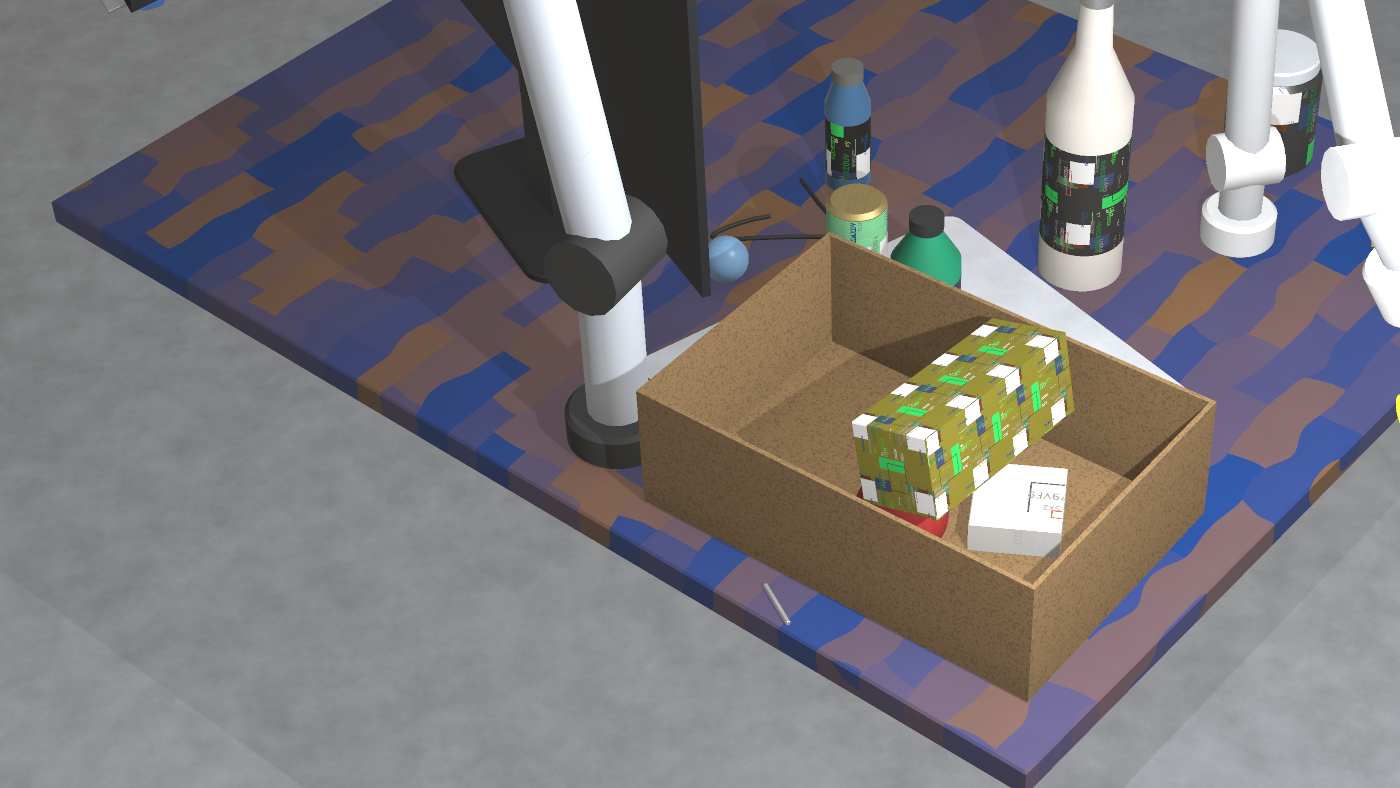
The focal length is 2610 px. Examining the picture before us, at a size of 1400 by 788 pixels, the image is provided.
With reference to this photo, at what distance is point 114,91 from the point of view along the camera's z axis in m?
4.348

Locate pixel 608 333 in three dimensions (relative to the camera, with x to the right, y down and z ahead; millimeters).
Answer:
(-75, -49, 2136)

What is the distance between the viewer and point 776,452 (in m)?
2.212

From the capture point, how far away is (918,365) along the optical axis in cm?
226.3

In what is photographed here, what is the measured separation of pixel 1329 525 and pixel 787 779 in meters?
0.833

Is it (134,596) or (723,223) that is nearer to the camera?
(723,223)

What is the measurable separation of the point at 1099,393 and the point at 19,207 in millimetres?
2436

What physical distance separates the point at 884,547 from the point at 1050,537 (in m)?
0.164

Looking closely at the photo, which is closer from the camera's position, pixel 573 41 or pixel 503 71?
pixel 573 41

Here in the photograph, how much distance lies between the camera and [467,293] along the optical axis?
240.4 cm

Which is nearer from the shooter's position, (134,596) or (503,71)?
(503,71)

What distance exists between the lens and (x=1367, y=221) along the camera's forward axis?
1846 millimetres

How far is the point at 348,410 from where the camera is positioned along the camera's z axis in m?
3.704

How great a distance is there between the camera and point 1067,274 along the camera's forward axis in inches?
92.90

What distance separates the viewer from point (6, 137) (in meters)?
4.259

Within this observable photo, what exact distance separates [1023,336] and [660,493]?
0.325 meters

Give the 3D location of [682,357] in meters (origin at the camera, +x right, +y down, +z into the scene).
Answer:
(-0.014, -0.030, 2.129)
